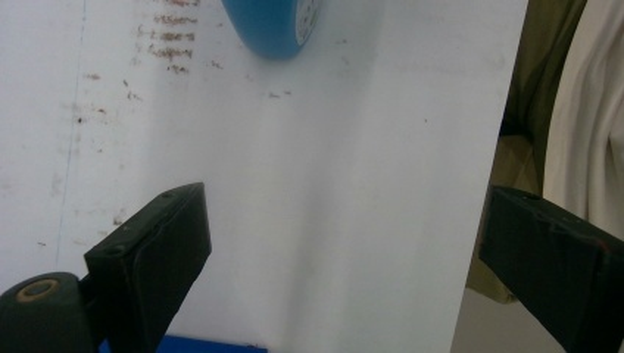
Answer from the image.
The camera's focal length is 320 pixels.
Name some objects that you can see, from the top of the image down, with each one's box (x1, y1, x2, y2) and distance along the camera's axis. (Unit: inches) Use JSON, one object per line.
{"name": "blue bottle", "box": [222, 0, 321, 59], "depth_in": 6.4}
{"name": "beige cloth", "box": [543, 0, 624, 240], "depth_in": 11.2}
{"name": "beige cloth", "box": [467, 135, 539, 303], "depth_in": 13.2}

